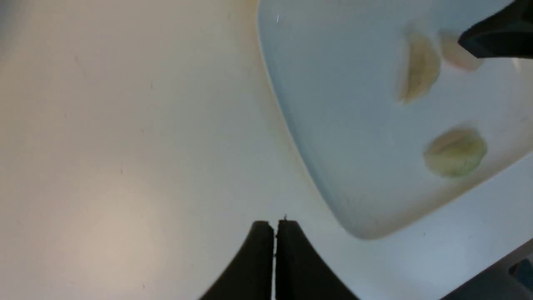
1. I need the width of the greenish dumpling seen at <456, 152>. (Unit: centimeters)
Approximately 5.6 centimeters.
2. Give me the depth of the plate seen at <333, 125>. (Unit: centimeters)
The plate seen at <333, 125> sits about 33.3 centimeters away.
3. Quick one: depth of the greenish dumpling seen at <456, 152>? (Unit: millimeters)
Close to 342 millimeters.
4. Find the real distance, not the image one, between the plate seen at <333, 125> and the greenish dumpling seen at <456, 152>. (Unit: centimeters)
It's about 11.5 centimeters.
